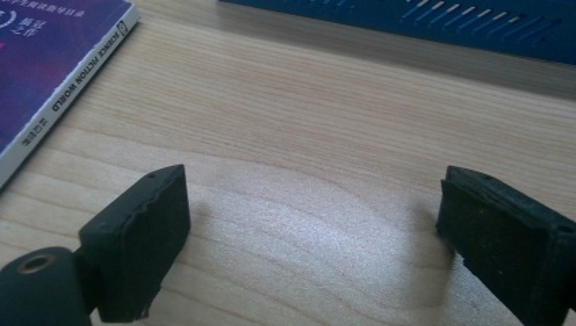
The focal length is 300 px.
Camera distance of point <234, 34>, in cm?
14.6 cm
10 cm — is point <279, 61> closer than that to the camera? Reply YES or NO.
NO
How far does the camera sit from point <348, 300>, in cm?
9.0 cm
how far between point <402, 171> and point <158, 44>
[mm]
126 mm
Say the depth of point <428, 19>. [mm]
135 mm
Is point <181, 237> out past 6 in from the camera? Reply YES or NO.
NO
